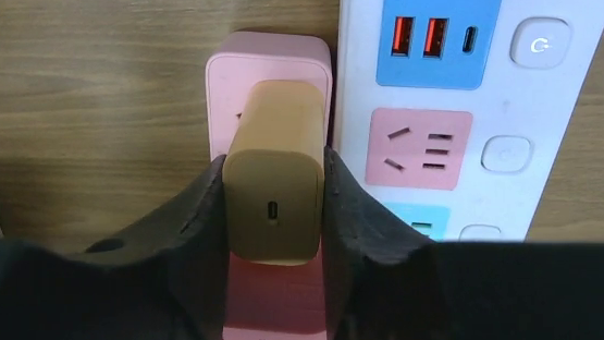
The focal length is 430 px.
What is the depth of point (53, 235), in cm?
23.8
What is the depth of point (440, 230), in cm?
16.3
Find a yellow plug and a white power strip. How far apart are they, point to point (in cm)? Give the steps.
Yellow plug: at (274, 162), depth ≈ 11.0 cm
White power strip: at (472, 22), depth ≈ 12.3 cm
Difference in the image plane ≈ 6.8 cm
Depth difference = 12.3 - 11.0 = 1.3 cm
Distance = sqrt(difference in the image plane^2 + depth difference^2) = sqrt(6.8^2 + 1.3^2) = 6.9 cm
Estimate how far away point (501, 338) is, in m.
0.029
